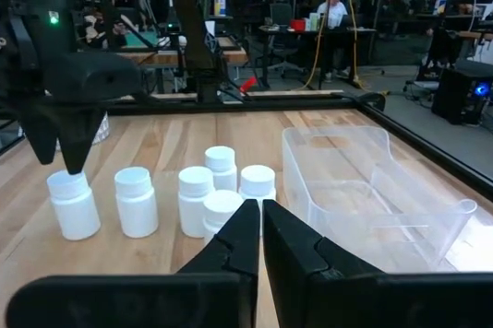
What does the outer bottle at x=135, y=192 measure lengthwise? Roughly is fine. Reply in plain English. around 8 cm
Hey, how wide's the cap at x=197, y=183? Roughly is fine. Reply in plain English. Best guess: 3 cm.
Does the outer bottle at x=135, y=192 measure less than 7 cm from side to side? Yes
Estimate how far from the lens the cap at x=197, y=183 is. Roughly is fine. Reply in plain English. Looks like 30 cm.
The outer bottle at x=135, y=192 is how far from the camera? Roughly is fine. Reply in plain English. 31 cm, roughly.
